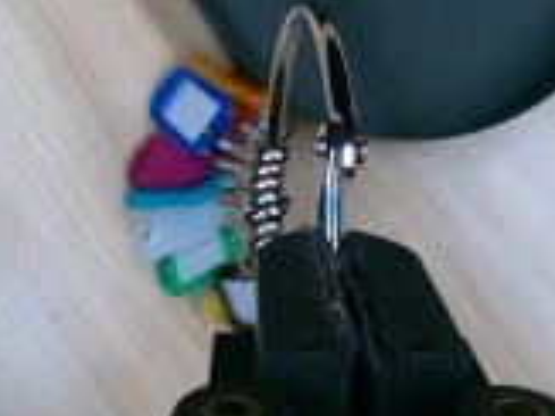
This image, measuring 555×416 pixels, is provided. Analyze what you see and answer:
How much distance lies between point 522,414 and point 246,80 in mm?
206

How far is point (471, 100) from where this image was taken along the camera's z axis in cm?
27.4

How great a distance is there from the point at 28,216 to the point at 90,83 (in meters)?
0.05

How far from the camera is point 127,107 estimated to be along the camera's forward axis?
10.37 inches

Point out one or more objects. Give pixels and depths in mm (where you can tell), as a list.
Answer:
- tags (188, 196): 253 mm
- silver key ring (311, 117)

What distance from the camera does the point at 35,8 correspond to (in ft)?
0.85

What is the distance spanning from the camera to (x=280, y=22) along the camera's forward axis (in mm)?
265

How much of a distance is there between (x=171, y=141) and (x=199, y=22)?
44 millimetres

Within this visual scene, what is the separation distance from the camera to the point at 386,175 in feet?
0.90

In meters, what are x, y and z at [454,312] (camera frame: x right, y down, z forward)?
(0.067, 0.040, 0.280)

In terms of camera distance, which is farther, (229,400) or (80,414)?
(80,414)

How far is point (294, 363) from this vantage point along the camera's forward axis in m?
0.08

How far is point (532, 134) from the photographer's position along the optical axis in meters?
0.28

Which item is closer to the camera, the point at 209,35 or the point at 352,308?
the point at 352,308

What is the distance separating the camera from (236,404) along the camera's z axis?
0.07 metres

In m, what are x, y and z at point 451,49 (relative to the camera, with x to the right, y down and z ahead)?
(0.062, -0.056, 0.272)

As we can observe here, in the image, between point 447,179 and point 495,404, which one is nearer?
point 495,404

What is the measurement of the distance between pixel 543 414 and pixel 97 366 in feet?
0.72
